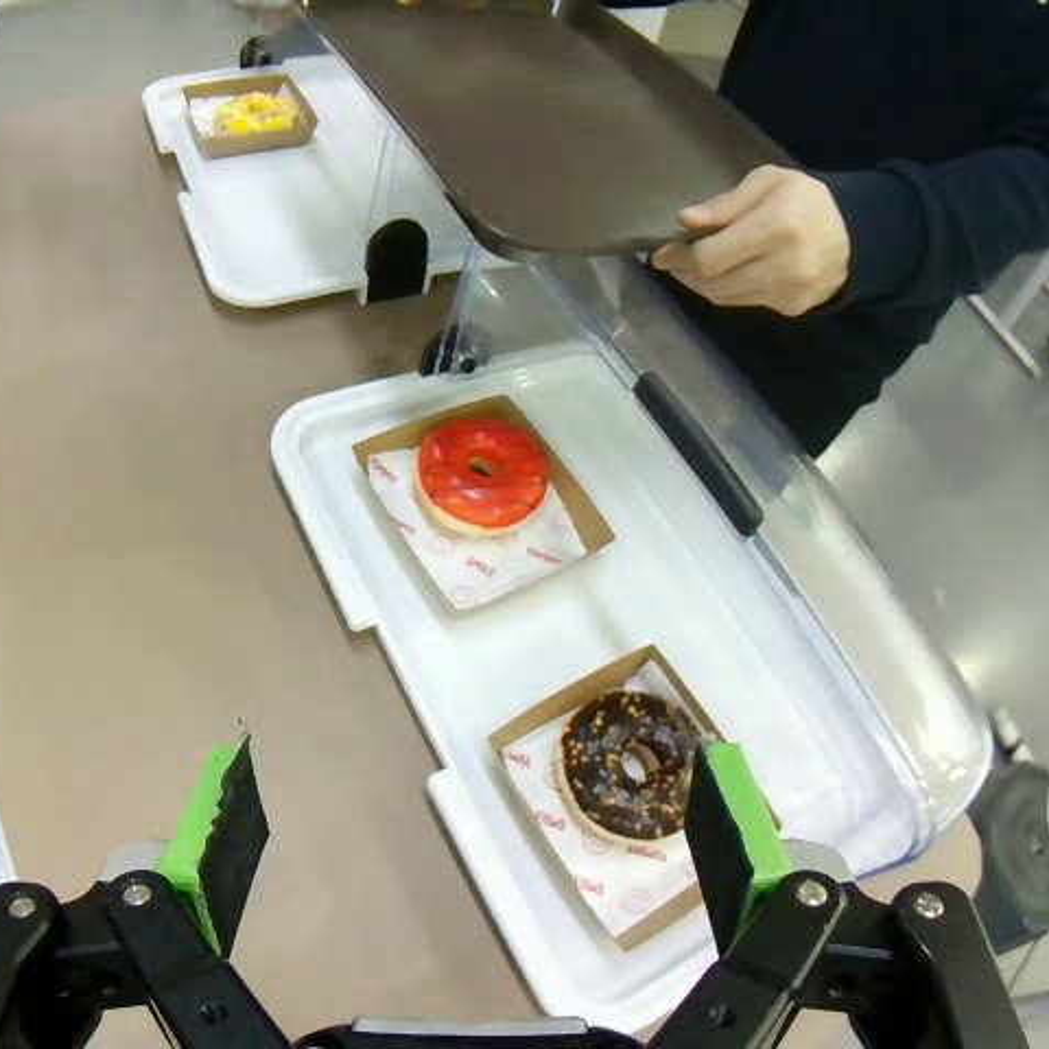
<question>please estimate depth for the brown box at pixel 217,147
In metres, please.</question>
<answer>Around 0.727 metres.</answer>
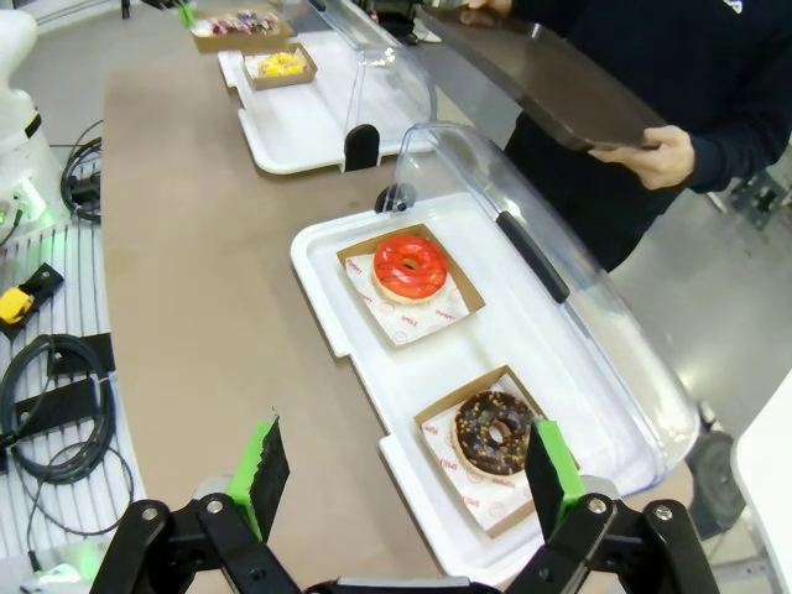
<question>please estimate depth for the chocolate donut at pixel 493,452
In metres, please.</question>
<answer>Around 0.423 metres.</answer>
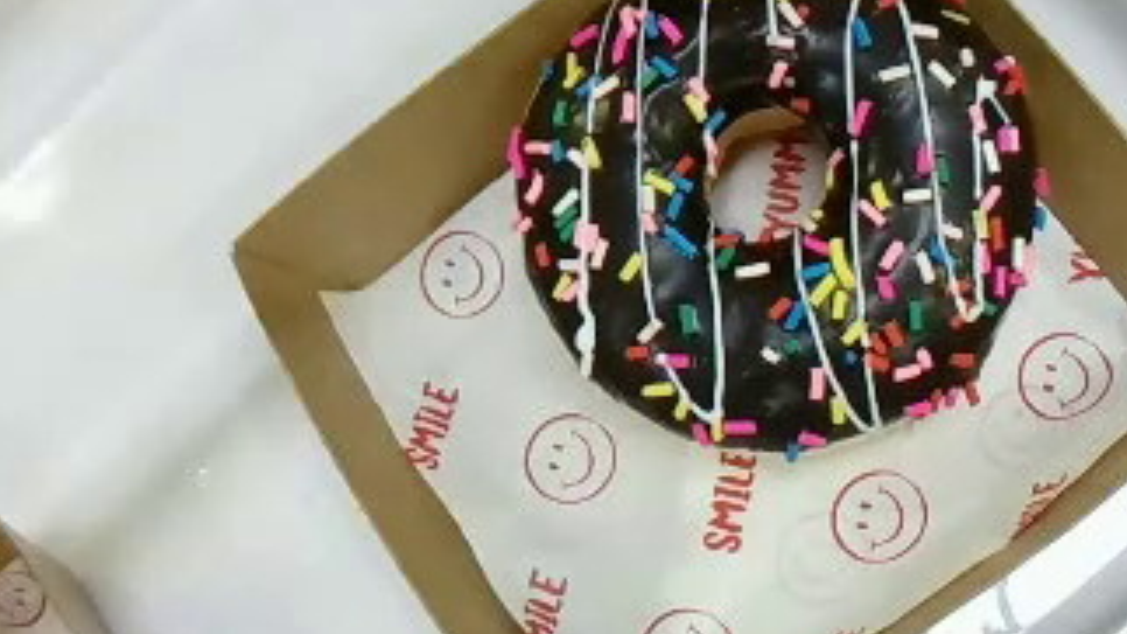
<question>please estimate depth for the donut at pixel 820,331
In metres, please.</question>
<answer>Around 0.205 metres.</answer>
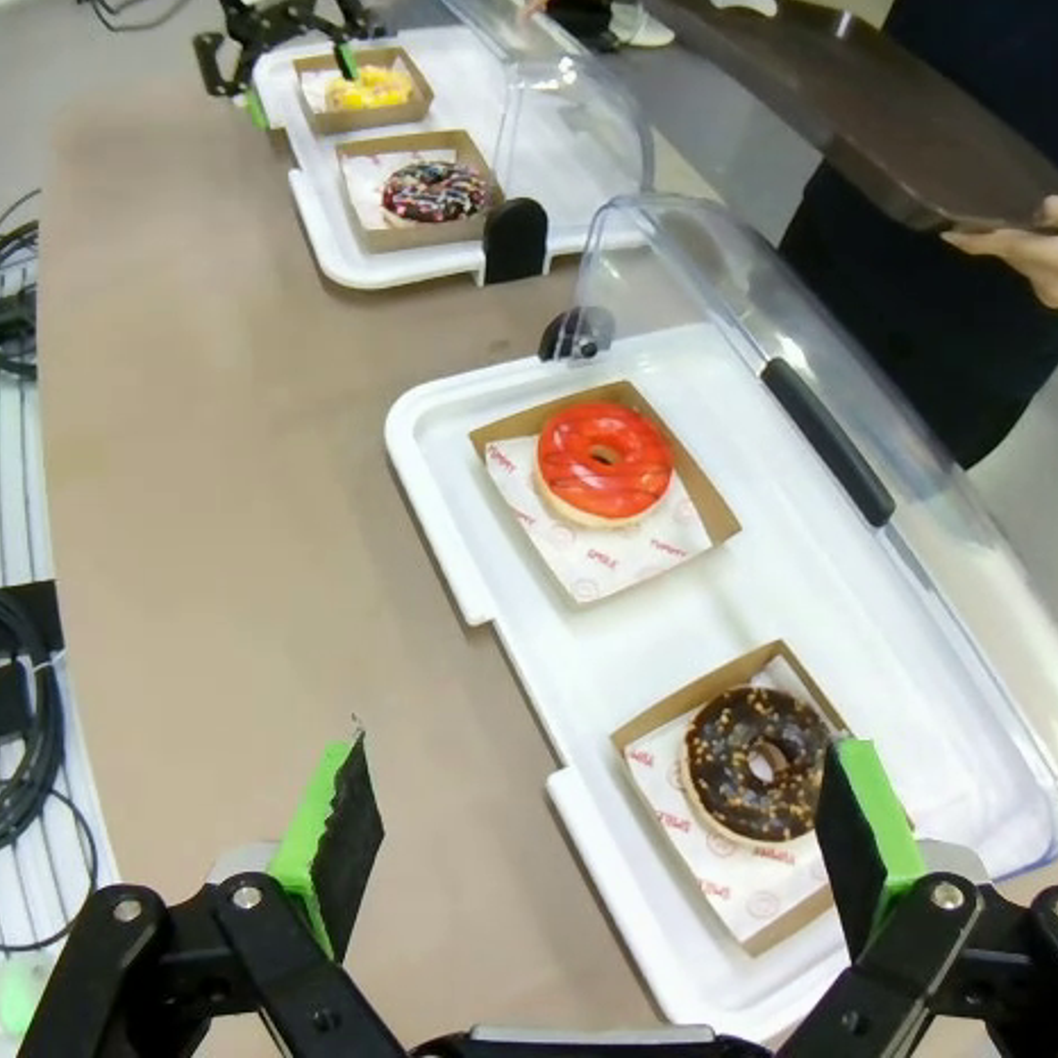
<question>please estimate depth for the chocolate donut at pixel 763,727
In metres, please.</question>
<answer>Around 0.447 metres.</answer>
